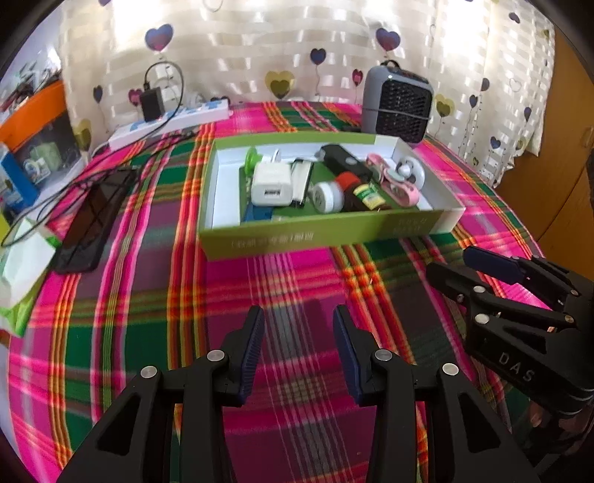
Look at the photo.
**What's the distance to the spot at pixel (x=351, y=383) from the camera position?
a: 0.072 metres
b: 0.157 metres**
a: 0.072 metres

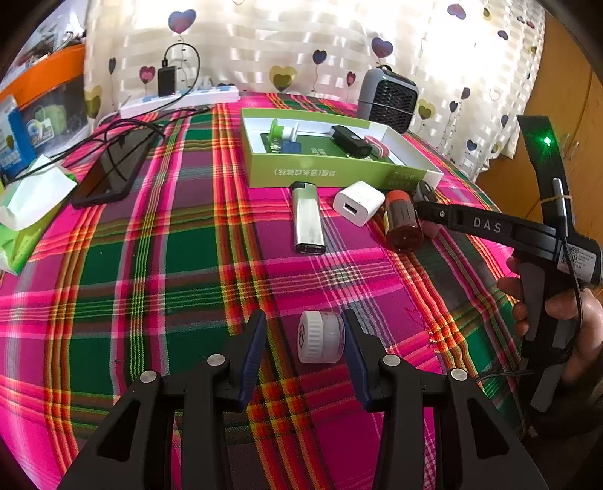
**What's the distance to the spot at pixel (x=323, y=361) from the camera position?
a: 0.109 metres
b: 0.065 metres**
a: 0.109 metres

